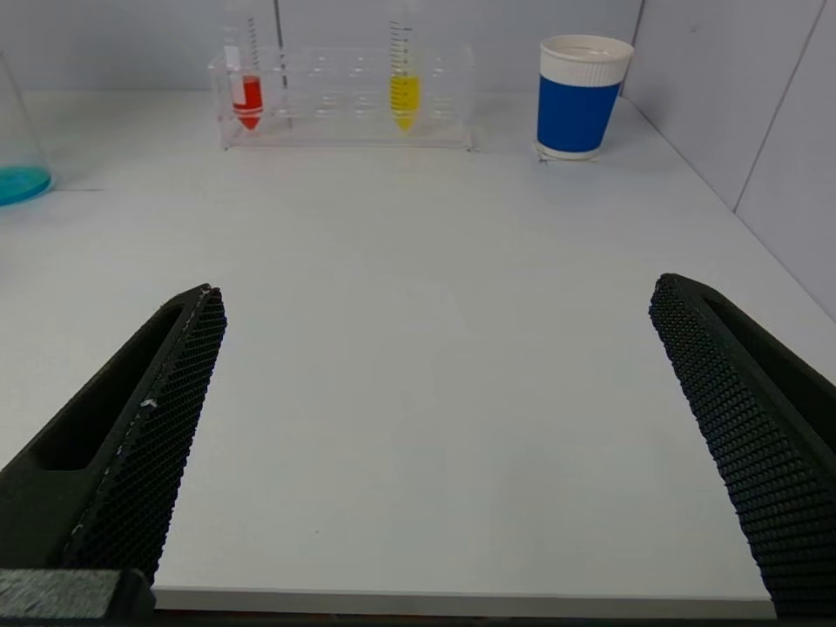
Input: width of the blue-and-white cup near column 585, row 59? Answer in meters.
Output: 0.064 m.
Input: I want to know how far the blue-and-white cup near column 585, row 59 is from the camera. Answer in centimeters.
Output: 45.7 cm.
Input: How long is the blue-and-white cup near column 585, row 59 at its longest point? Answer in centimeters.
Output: 10.9 cm.
